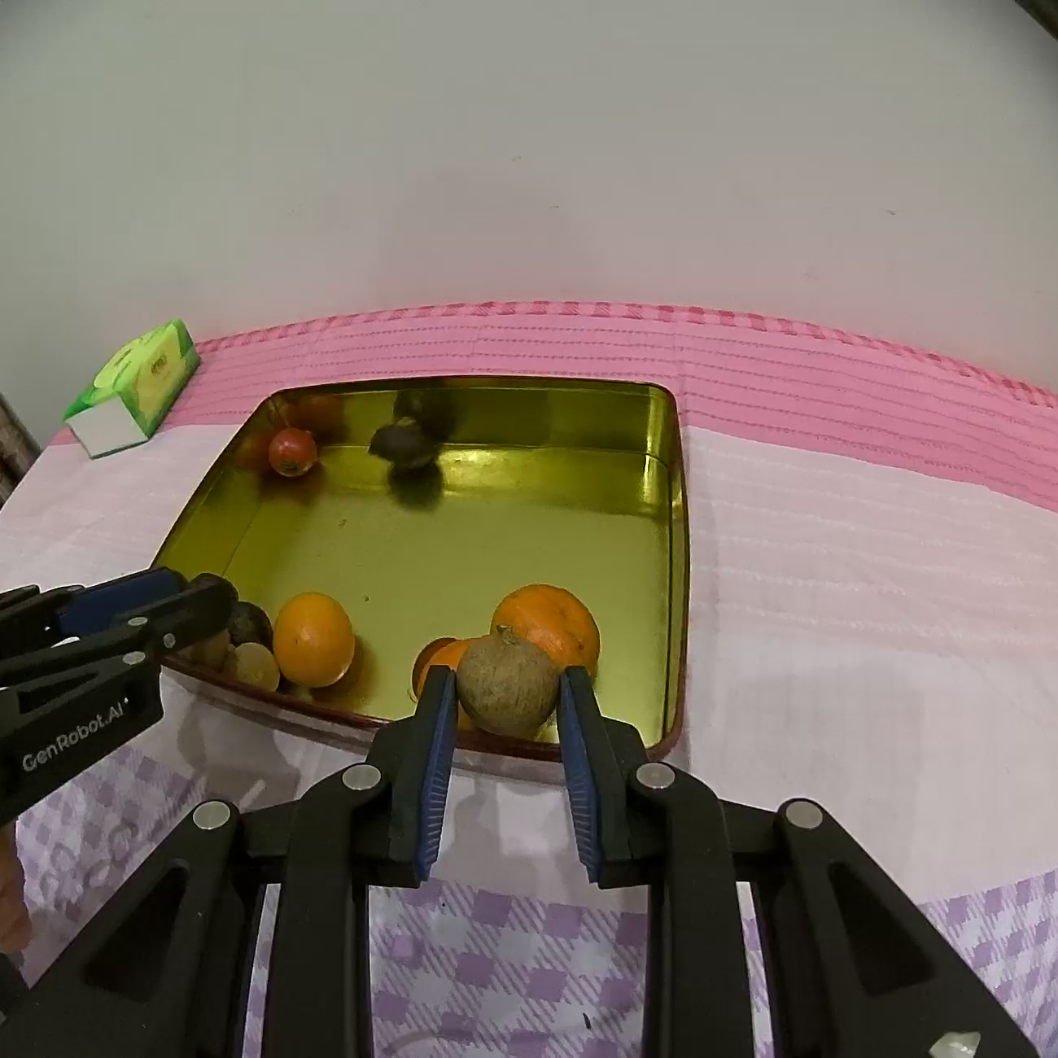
which way does the small tan round fruit near (x=505, y=677) move in the image to get to the gold metal tray near (x=559, y=479), up or down? up
Which is it in the photo: is the green tissue box near (x=130, y=395) up or down from the small tan round fruit near (x=505, y=677)? up
Toward which side of the frame must the green tissue box near (x=130, y=395) be moved to get to the small tan round fruit near (x=505, y=677)? Say left or right. right
In the photo, is the gold metal tray near (x=559, y=479) further right or further left than the green tissue box near (x=130, y=395)? right
In terms of the image's left and right, which way does the red fruit near (x=293, y=449) go to reach the green tissue box near (x=130, y=395)? left
To get the red fruit near (x=293, y=449) onto the small tan round fruit near (x=505, y=677), is the required image direction down or up? down
Would the small tan round fruit near (x=505, y=677) turn out narrow enough for fingers spreading to 10 millimetres? no
does moving the small tan round fruit near (x=505, y=677) to the red fruit near (x=293, y=449) mean bringing it closer to the camera or farther from the camera? farther
